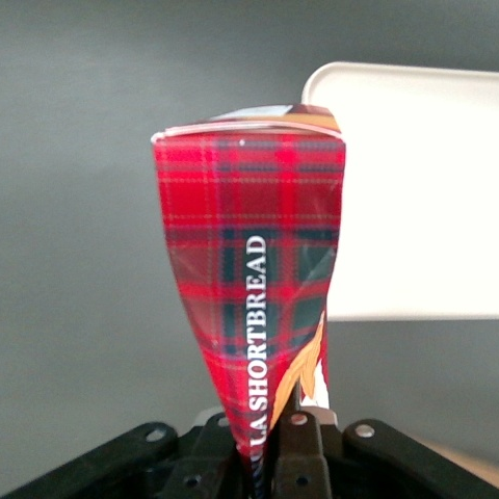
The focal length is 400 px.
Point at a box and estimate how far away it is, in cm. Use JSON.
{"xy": [259, 282], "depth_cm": 9.0}
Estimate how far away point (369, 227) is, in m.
0.429
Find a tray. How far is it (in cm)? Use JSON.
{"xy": [482, 187], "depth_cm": 43.1}
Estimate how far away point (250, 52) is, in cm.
38.4
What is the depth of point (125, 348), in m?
0.442
